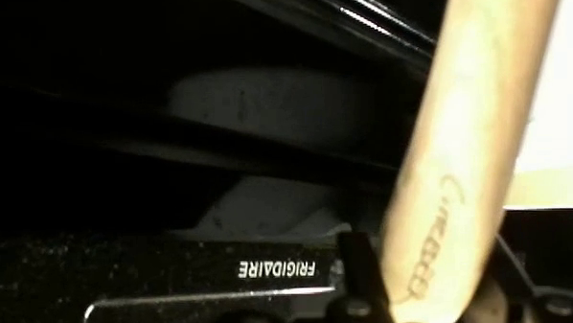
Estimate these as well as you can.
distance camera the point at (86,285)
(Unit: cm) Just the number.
27
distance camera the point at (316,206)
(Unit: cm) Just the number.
43
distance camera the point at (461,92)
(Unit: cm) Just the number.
14
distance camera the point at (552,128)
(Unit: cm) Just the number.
38
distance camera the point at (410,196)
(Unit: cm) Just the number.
15
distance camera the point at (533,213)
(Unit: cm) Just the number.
68
